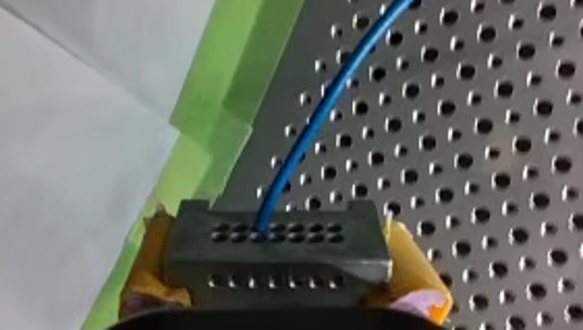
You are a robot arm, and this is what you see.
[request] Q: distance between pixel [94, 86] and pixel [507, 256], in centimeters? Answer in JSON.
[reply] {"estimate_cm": 26.7}
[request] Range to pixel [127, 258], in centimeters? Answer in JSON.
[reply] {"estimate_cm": 40.6}
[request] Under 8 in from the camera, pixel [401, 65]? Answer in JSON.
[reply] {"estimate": false}
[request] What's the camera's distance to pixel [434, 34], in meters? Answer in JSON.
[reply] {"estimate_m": 0.320}
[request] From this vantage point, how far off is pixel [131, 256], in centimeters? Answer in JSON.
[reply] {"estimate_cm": 40.4}
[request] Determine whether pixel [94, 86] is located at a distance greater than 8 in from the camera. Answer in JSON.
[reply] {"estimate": true}
